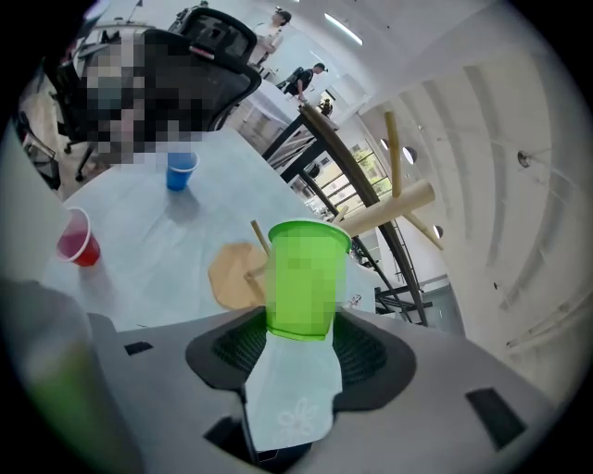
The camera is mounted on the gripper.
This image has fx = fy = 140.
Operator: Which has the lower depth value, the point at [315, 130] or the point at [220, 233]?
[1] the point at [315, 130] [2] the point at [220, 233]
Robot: [2] the point at [220, 233]
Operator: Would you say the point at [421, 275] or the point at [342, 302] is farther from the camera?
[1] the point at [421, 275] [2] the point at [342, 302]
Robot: [1] the point at [421, 275]
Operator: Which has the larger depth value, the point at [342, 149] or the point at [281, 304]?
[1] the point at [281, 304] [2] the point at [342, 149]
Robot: [2] the point at [342, 149]
